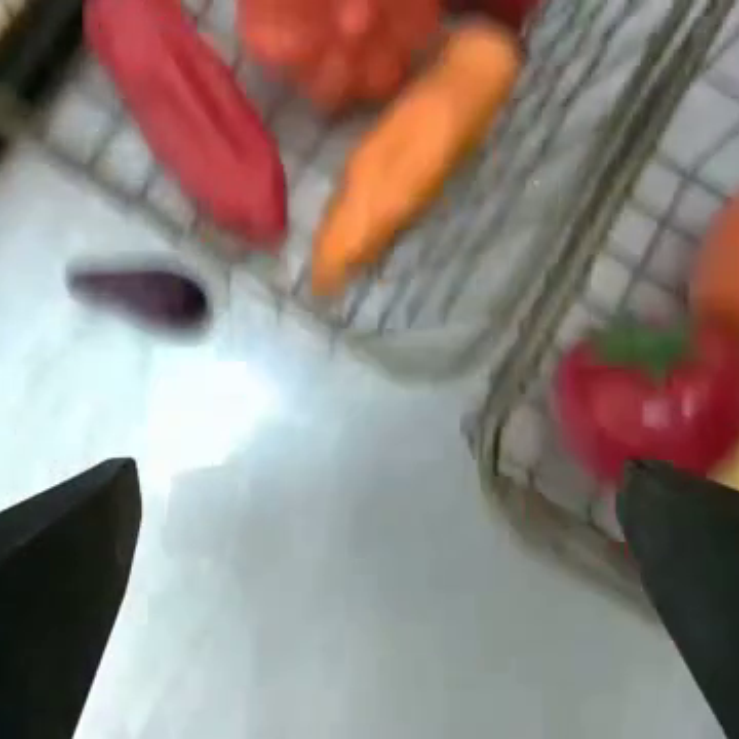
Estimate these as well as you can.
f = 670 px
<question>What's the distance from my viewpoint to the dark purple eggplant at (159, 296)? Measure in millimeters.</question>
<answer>Approx. 260 mm</answer>
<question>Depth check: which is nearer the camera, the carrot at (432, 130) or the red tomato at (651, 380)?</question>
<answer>The red tomato</answer>
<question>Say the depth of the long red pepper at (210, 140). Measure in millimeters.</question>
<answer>Approx. 255 mm</answer>
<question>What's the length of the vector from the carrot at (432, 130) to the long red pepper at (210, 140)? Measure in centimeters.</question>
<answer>Approx. 8.6 cm</answer>
